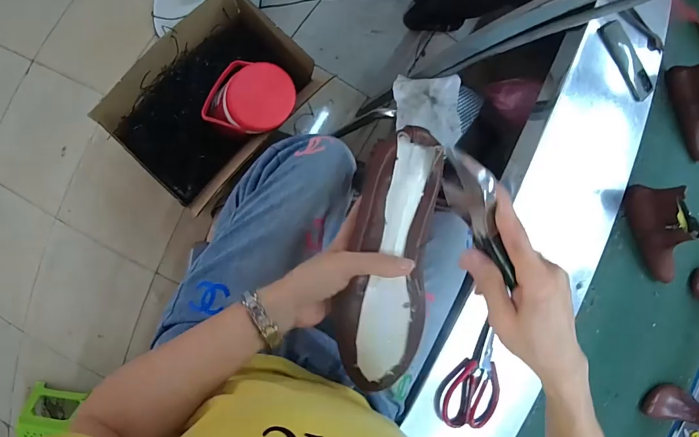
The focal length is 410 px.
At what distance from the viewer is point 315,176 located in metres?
0.494

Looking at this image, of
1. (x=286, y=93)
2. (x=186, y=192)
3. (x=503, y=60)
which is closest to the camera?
(x=286, y=93)

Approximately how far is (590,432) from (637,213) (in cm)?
56.1

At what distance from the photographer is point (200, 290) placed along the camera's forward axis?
465 millimetres

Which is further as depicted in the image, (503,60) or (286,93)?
(503,60)

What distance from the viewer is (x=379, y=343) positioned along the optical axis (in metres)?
0.378

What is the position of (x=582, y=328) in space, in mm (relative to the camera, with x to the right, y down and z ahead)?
(438, 196, 650)

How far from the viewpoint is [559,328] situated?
0.863ft

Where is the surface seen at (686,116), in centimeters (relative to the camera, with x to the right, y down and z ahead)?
(77.8, -29.1, 69.5)

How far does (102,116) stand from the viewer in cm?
77.6

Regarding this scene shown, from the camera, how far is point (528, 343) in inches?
10.49

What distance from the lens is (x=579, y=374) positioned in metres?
0.263

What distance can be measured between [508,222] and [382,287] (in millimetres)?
145

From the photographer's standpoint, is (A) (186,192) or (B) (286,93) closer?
(B) (286,93)

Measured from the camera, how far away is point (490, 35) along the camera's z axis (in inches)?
24.84

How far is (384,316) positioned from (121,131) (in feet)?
2.812

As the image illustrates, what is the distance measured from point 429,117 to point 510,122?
313mm

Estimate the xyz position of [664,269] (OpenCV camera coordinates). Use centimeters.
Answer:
(69.2, 8.4, 69.1)

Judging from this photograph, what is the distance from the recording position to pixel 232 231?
48.7 centimetres

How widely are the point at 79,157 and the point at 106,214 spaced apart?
0.201 m

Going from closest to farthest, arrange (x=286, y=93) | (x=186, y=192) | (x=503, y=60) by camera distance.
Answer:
(x=286, y=93) → (x=186, y=192) → (x=503, y=60)

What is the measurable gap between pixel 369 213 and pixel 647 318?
76.3 centimetres
